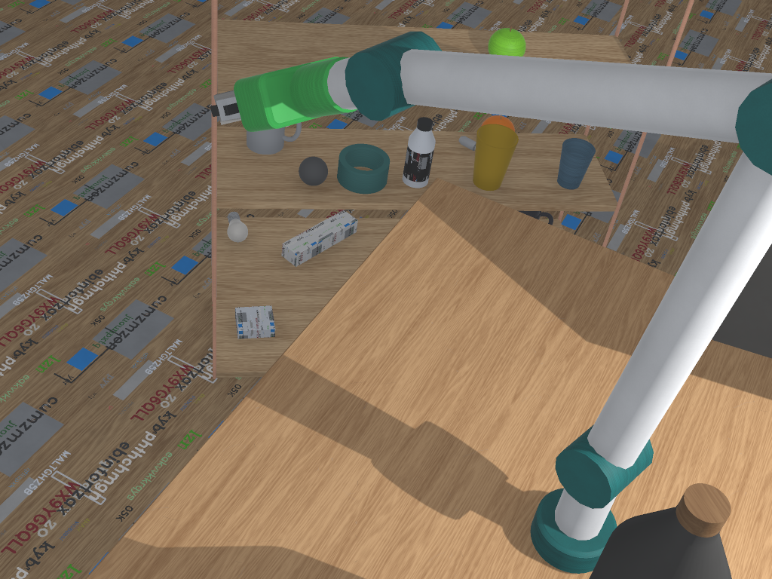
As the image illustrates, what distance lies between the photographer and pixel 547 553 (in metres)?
0.94

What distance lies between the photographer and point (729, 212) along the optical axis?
655 millimetres

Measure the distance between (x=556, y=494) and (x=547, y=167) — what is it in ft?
4.03

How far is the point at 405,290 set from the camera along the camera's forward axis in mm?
1197

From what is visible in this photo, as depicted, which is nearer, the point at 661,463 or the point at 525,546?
the point at 525,546

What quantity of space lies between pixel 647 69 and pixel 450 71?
6.59 inches

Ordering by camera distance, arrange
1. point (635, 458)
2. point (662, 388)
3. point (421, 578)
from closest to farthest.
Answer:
point (662, 388) → point (635, 458) → point (421, 578)

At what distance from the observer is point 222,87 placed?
173.0cm

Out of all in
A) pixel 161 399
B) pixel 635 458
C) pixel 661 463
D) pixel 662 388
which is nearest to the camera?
pixel 662 388

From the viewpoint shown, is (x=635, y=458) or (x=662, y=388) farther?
(x=635, y=458)

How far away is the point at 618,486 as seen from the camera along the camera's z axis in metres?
0.85

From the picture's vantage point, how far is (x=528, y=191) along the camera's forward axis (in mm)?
2026

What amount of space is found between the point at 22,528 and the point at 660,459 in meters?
1.33

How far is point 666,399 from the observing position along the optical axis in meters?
0.79

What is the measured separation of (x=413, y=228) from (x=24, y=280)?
1414 mm

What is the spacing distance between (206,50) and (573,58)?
1.60m

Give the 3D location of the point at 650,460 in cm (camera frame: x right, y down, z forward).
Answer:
(23.3, 15.0, 88.4)

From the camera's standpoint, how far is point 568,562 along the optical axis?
36.56 inches

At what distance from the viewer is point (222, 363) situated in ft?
7.36

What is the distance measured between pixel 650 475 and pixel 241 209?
1.79m

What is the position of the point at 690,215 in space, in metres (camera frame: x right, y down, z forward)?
(0.874, -0.211, 2.876)

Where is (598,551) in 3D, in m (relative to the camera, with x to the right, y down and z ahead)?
(0.196, 0.241, 0.925)

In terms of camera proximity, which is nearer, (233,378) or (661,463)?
(661,463)
